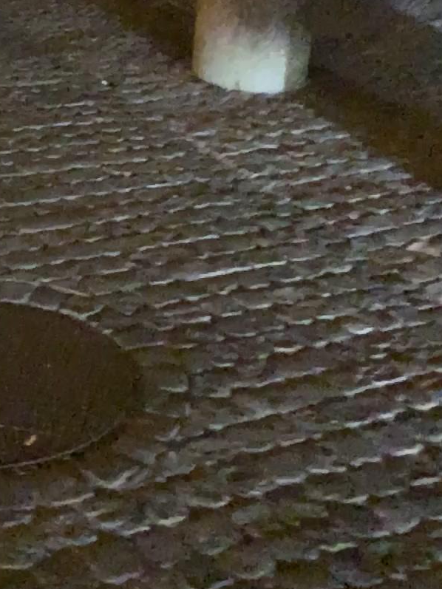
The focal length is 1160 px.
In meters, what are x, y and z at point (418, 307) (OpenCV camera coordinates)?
(0.52, 0.03, 3.14)

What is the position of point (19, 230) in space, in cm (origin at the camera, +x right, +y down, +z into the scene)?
(-57, -18, 327)

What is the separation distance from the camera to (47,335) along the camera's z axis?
9.00 feet

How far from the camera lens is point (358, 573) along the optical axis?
214 cm

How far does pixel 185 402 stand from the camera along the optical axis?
2582 mm

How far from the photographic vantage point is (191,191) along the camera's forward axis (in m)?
3.69

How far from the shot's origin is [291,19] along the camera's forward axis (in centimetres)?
482

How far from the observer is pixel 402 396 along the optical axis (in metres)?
2.72

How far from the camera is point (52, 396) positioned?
2.52m

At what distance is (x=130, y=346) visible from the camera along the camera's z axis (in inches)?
108

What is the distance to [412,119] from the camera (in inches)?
178
